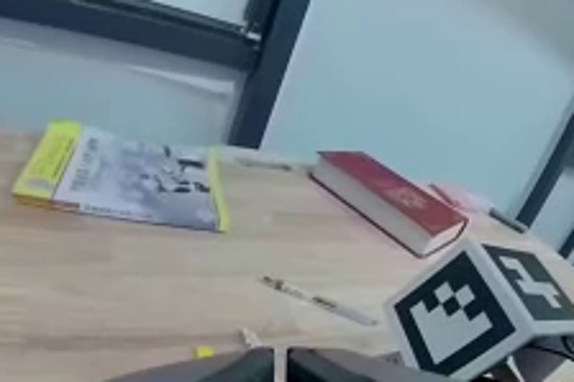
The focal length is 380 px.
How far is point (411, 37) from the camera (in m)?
1.22
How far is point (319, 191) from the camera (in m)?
0.71
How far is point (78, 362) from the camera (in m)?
0.26
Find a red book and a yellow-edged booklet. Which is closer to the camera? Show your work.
Red book: pixel (395, 203), depth ≈ 64.1 cm
Yellow-edged booklet: pixel (88, 173), depth ≈ 47.8 cm
Compare the depths: 47.8 < 64.1
Closer: yellow-edged booklet
